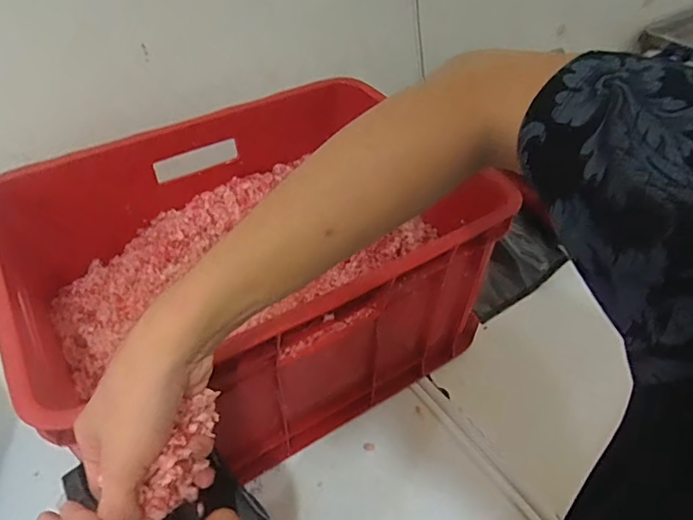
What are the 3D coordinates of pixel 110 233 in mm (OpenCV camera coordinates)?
(-315, -36, 668)

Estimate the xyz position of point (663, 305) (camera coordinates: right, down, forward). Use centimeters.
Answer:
(18.0, 2.6, 29.7)

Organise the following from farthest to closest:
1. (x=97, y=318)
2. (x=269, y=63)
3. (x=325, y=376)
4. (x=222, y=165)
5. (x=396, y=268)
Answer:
(x=269, y=63)
(x=222, y=165)
(x=97, y=318)
(x=325, y=376)
(x=396, y=268)

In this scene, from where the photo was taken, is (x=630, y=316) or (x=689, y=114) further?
(x=630, y=316)

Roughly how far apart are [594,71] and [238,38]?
0.829m

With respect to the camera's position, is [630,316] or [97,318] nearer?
[630,316]

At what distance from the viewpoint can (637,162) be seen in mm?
271

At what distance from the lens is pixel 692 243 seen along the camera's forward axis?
0.268m

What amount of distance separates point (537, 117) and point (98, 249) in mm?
579

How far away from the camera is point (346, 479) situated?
597 mm

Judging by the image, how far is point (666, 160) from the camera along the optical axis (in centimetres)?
26.2

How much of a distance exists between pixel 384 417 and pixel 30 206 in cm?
49.1

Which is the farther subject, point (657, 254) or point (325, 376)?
point (325, 376)

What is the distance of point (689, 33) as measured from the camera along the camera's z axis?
1.328m

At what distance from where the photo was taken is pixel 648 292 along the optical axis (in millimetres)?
302

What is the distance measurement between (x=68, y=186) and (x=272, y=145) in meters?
0.269

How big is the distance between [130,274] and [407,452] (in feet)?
1.360

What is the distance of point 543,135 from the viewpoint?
30.5cm

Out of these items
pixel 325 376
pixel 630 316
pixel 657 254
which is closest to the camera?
pixel 657 254

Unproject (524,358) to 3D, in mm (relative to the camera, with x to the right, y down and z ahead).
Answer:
(239, 133, 699)

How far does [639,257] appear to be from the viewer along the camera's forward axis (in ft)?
0.965

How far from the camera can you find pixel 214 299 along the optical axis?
300mm

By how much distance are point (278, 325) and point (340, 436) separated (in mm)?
260
